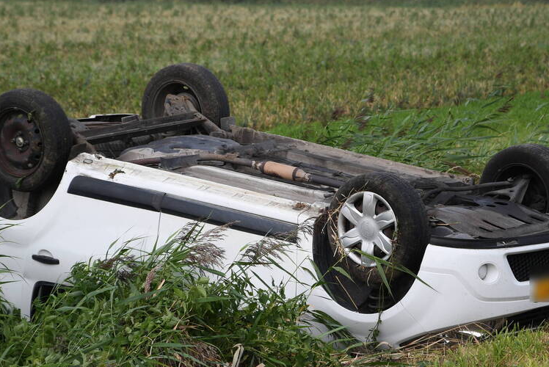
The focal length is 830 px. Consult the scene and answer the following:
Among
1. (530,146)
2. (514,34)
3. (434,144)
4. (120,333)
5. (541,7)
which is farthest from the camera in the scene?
(541,7)

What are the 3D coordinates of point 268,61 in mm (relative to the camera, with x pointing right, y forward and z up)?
(-147, 19812, 2893)

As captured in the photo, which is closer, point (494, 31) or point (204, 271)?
point (204, 271)

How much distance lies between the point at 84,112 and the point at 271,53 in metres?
9.05

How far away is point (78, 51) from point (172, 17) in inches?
608

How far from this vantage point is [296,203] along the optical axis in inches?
178

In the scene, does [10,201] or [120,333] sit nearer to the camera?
[120,333]

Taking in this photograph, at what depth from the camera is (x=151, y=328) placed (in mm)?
3840

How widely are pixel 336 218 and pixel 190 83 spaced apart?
9.51ft

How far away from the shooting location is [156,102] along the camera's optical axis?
23.4ft

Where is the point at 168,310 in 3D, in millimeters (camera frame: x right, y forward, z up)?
(-495, 3884, -594)

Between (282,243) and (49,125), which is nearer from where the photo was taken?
(282,243)

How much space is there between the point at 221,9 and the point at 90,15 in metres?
9.64

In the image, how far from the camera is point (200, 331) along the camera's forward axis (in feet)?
13.2

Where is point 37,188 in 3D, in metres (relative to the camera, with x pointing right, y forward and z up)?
(-1.56, 5.50, -0.03)

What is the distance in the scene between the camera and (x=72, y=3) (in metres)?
51.2

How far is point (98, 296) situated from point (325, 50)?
60.7 feet

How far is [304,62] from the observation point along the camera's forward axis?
19.7 m

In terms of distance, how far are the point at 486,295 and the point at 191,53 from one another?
19.1m

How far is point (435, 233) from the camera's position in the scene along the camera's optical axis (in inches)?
174

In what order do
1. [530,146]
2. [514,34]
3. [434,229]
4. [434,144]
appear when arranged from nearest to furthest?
[434,229]
[530,146]
[434,144]
[514,34]

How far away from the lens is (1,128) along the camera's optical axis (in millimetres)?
5656

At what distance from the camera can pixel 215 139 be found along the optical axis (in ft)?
20.4
